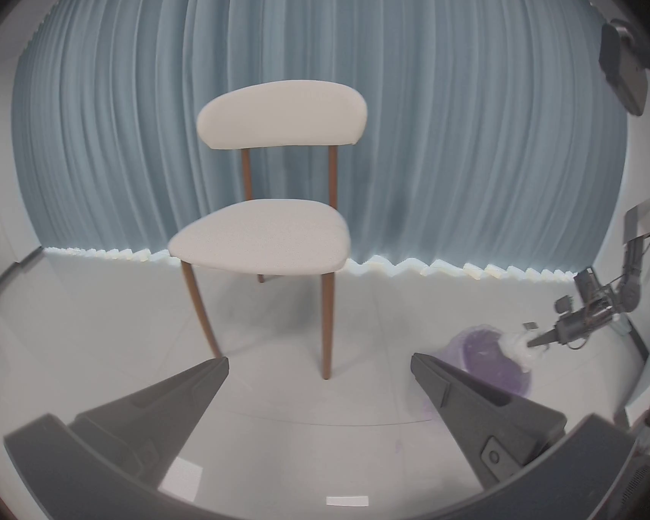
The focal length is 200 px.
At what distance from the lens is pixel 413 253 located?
106.6 cm

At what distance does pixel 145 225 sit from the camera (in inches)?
35.37

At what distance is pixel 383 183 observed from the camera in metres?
0.824

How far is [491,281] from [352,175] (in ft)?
3.372

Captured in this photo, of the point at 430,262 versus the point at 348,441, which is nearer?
the point at 348,441

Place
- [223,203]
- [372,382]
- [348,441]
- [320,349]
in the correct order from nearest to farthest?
[348,441], [372,382], [320,349], [223,203]

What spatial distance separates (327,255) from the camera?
34.4 centimetres

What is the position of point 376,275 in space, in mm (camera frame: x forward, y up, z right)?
(1005, -80, 268)

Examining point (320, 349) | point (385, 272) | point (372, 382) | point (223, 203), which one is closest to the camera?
point (372, 382)

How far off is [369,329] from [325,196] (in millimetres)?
575

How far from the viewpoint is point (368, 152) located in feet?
2.378

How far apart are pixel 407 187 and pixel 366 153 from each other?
23.8 cm

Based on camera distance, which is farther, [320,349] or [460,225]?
[460,225]

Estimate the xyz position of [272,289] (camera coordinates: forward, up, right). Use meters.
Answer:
(0.900, -0.137, -0.246)

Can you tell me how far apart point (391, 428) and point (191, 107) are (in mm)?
1345

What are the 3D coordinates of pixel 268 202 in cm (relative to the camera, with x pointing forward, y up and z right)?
(56.7, 17.4, -17.0)

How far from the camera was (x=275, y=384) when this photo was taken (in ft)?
1.750

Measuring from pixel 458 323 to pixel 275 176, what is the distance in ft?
3.341

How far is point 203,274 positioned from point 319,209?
794mm

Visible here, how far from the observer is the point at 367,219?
87.4 centimetres

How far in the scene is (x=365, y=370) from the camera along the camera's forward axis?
58.8 centimetres

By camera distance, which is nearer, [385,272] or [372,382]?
[372,382]

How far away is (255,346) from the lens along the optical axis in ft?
2.101
